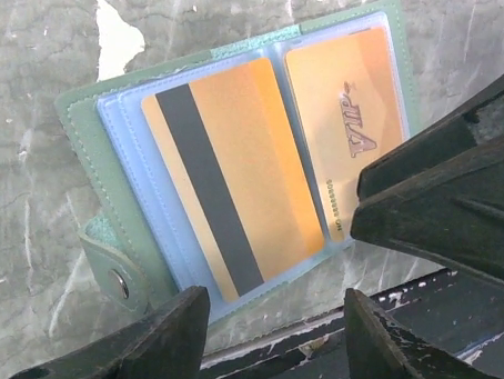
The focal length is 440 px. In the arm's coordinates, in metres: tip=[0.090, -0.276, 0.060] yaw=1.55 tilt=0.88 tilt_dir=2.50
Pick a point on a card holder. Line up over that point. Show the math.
Card holder: at (175, 236)
Where the gripper would land: (241, 277)
Error right in the image ≈ -0.026 m
Error up in the image ≈ 0.019 m
Image right, in the arm's axes = (cos(yaw), sin(yaw)) = (cos(1.55), sin(1.55)) = (0.021, 1.000)
Image up, in the arm's axes = (-sin(yaw), cos(yaw)) = (-1.000, 0.021)
Move = error right × image right + error up × image up = -0.026 × (0.021, 1.000) + 0.019 × (-1.000, 0.021) = (-0.020, -0.026) m
Goal = tip + move = (0.090, -0.276) + (-0.020, -0.026) = (0.070, -0.302) m
Length of the move = √((-0.020)² + (-0.026)²) = 0.033 m
Lined up to begin with (within 0.02 m)? 0.033 ≥ 0.02, so no
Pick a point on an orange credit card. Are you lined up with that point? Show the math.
Orange credit card: at (341, 77)
Where the gripper would land: (241, 277)
Error right in the image ≈ 0.047 m
Error up in the image ≈ 0.083 m
Image right, in the arm's axes = (cos(yaw), sin(yaw)) = (cos(1.55), sin(1.55)) = (0.021, 1.000)
Image up, in the arm's axes = (-sin(yaw), cos(yaw)) = (-1.000, 0.021)
Move = error right × image right + error up × image up = 0.047 × (0.021, 1.000) + 0.083 × (-1.000, 0.021) = (-0.082, 0.049) m
Goal = tip + move = (0.090, -0.276) + (-0.082, 0.049) = (0.008, -0.227) m
Length of the move = √((-0.082)² + 0.049²) = 0.096 m
Lined up (within 0.02 m)? 0.096 ≥ 0.02, so no
